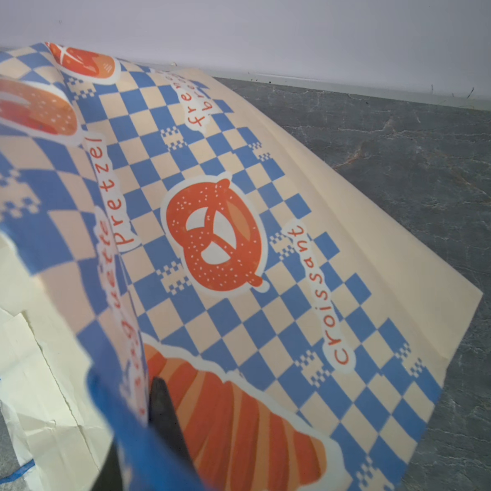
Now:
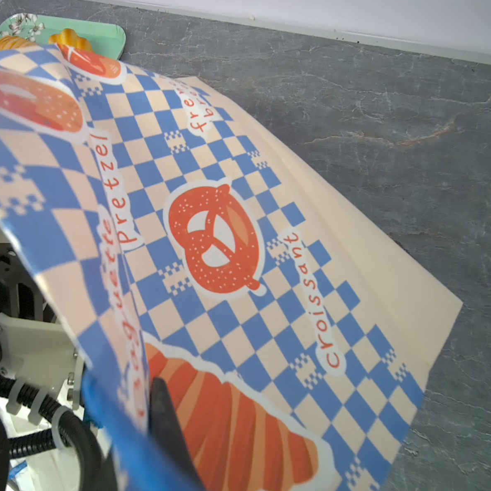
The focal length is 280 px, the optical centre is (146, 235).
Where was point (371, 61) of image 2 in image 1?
[283, 99]
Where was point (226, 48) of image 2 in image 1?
hidden
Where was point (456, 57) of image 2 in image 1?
[352, 91]
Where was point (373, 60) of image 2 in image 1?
[285, 97]
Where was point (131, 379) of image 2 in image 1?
moved
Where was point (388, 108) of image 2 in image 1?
[304, 140]
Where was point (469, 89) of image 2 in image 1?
[367, 119]
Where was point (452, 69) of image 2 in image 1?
[351, 103]
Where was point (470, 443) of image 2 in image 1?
[437, 472]
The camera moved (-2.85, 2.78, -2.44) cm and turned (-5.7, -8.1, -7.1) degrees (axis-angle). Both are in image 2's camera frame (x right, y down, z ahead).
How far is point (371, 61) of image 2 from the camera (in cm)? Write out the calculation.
In image 1: (283, 99)
Lens distortion: small, but non-square pixels can throw off triangulation
Estimated depth ≈ 40.6 cm
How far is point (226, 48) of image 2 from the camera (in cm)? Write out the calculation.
In image 1: hidden, so can't triangulate
Estimated depth ≈ 47.0 cm
